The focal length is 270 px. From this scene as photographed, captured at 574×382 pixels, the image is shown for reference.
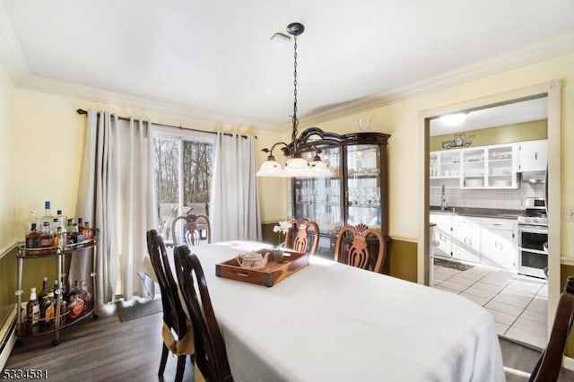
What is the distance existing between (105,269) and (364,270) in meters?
2.78

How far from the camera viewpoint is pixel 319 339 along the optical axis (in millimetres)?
1010

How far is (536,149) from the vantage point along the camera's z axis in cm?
425

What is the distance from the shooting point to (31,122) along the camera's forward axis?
8.77 ft

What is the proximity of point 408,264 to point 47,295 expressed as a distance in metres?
3.60

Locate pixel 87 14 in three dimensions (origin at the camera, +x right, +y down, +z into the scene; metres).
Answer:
(-1.26, -1.12, 1.68)

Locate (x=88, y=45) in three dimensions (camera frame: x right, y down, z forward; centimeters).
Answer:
(-152, -112, 204)

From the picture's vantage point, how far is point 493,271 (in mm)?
4336

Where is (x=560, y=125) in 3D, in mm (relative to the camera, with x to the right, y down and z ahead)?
(2095, -504, 2035)

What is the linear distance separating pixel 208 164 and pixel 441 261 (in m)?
4.48

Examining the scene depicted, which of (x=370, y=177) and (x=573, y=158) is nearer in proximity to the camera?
(x=573, y=158)

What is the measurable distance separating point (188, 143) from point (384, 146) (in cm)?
263

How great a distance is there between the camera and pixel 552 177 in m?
2.07

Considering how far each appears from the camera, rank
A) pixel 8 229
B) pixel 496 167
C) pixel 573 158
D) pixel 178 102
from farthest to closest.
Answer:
pixel 496 167 > pixel 178 102 > pixel 8 229 > pixel 573 158

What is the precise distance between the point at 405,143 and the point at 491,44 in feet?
3.72

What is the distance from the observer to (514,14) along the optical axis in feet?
5.53

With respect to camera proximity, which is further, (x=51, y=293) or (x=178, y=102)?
(x=178, y=102)

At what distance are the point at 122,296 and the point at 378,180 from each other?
331 cm

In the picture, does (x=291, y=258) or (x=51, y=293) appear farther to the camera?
(x=51, y=293)

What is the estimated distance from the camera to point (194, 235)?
3184 mm

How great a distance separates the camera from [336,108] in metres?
3.58

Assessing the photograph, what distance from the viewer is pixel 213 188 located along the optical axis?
384 centimetres

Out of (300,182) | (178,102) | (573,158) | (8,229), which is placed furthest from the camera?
(300,182)
